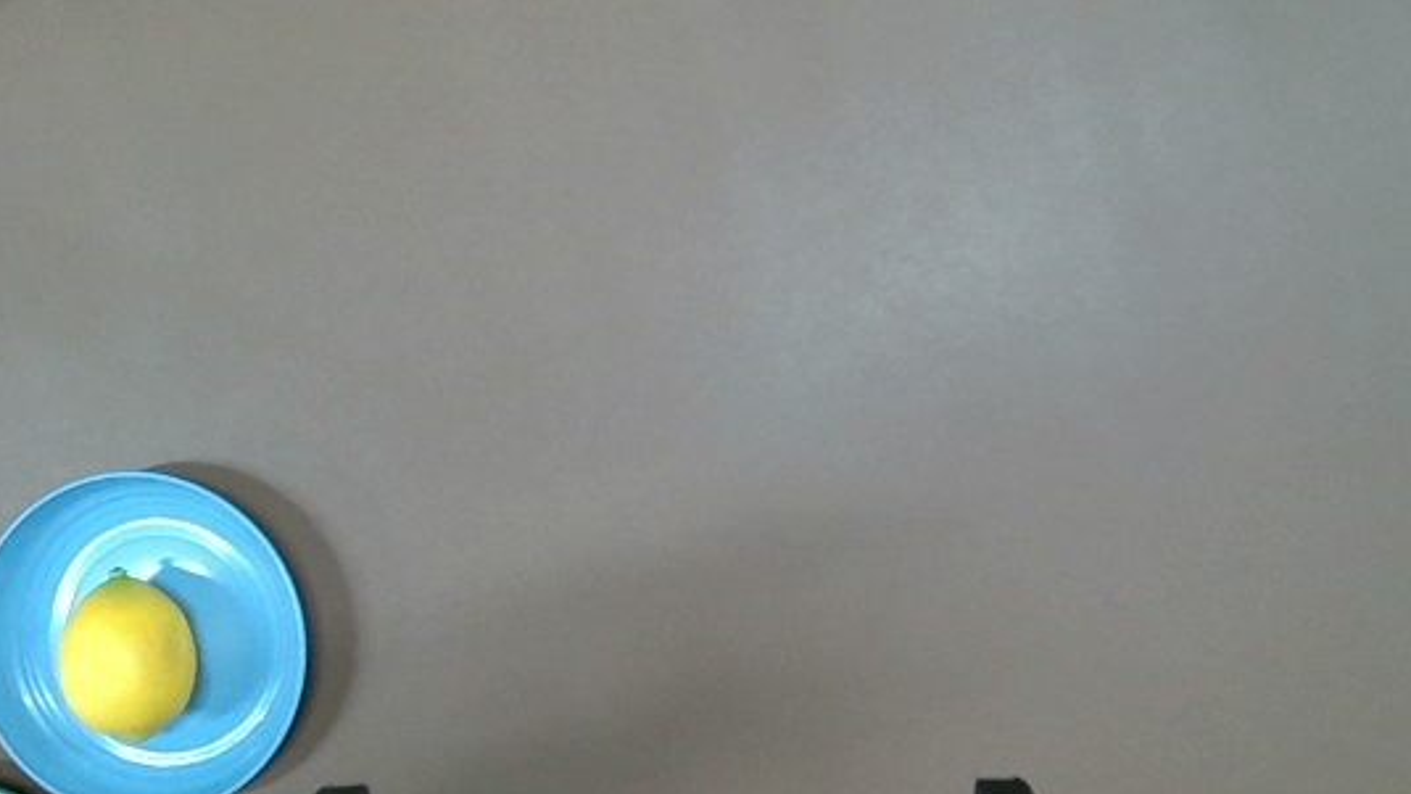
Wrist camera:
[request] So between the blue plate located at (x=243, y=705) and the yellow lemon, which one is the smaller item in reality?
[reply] The yellow lemon.
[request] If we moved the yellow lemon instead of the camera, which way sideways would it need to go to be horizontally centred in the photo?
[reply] Right.
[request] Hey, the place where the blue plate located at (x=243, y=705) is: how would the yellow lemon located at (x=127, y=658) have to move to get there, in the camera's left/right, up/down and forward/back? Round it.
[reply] Right 4 centimeters, down 4 centimeters, forward 5 centimeters.
